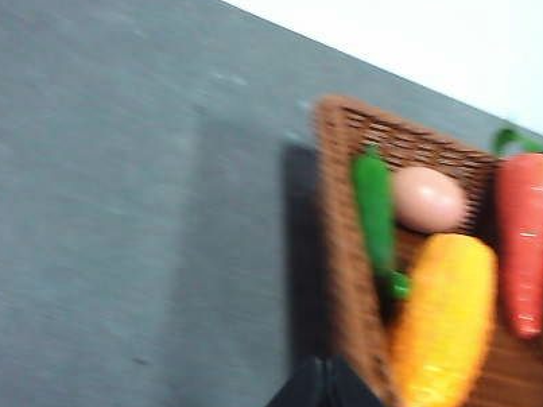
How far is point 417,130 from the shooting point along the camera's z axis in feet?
1.44

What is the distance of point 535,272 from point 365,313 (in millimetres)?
187

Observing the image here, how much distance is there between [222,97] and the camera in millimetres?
504

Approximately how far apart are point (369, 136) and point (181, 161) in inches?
5.26

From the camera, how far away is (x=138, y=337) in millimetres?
273

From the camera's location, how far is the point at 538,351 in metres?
0.36

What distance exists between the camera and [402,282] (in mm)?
304

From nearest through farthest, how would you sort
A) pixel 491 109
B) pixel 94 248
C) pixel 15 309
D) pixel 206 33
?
pixel 15 309 → pixel 94 248 → pixel 206 33 → pixel 491 109

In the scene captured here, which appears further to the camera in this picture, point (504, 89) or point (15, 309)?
point (504, 89)

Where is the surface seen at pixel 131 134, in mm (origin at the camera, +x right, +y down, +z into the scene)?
(-90, -44, 406)

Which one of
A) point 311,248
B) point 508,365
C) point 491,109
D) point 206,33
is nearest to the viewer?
point 508,365

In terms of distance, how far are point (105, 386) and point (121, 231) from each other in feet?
0.32

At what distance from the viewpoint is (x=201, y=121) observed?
1.498ft

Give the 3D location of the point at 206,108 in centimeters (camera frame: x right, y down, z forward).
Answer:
(-4.9, -7.3, 47.7)

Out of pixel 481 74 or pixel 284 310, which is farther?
pixel 481 74

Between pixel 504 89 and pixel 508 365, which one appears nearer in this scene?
pixel 508 365

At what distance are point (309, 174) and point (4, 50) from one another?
0.22 meters

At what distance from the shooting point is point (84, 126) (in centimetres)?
39.2

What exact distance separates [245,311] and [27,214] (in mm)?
116

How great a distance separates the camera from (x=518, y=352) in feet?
1.16

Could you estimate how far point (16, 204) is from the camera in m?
0.31

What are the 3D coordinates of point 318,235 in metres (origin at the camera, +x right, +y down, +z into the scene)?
(0.030, 0.021, 0.394)

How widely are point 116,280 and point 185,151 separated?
139 millimetres
